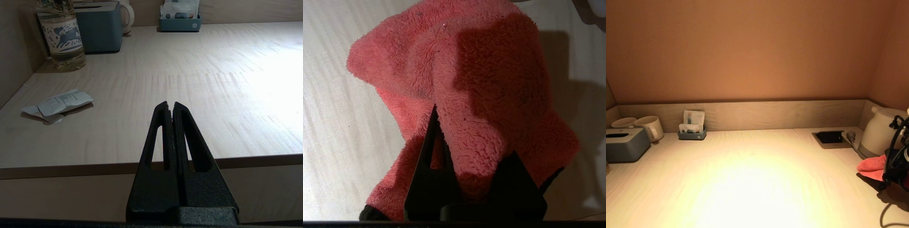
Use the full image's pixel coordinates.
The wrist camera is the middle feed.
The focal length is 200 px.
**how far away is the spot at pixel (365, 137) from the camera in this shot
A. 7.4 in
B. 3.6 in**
A

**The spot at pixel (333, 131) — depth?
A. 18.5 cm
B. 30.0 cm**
A

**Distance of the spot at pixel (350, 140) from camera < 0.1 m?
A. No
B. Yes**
A

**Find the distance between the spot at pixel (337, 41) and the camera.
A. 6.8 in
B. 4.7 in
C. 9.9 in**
A

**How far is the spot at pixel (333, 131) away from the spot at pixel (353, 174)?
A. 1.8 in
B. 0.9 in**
A

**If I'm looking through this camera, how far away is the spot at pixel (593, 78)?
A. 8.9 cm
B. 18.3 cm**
B

